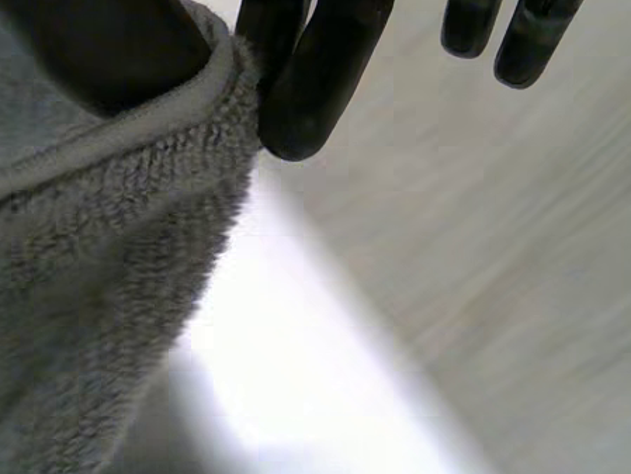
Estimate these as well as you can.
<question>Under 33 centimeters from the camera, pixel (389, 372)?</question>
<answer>Nope.</answer>
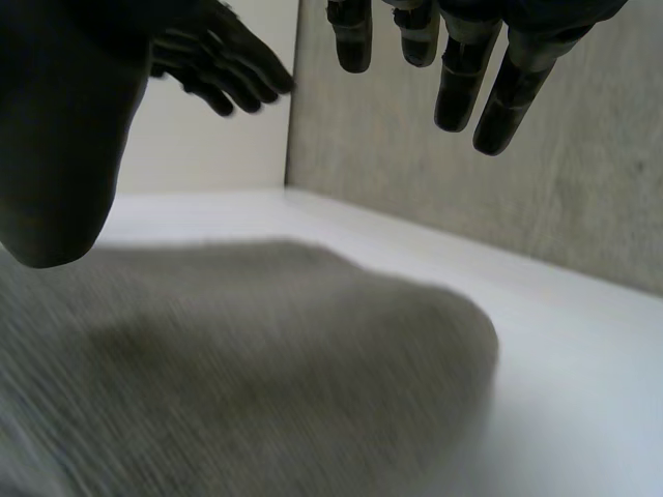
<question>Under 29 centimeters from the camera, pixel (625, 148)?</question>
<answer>Nope.</answer>
